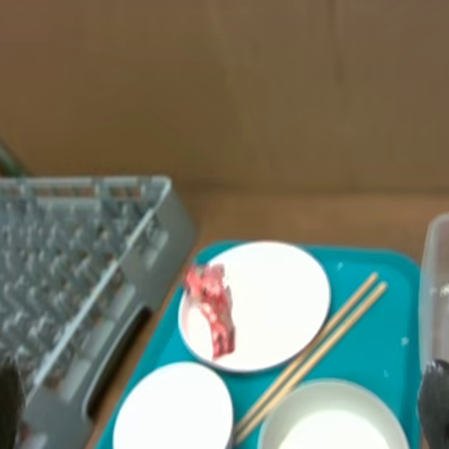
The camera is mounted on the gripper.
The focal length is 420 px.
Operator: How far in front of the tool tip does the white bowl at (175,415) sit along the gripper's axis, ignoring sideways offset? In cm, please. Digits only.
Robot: 25
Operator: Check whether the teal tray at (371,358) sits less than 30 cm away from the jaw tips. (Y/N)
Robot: N
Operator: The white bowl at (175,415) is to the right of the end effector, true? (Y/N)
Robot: N
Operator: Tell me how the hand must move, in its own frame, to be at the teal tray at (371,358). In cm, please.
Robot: right 16; down 23; forward 26
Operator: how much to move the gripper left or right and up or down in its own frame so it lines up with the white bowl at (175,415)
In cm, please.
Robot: left 5; down 29
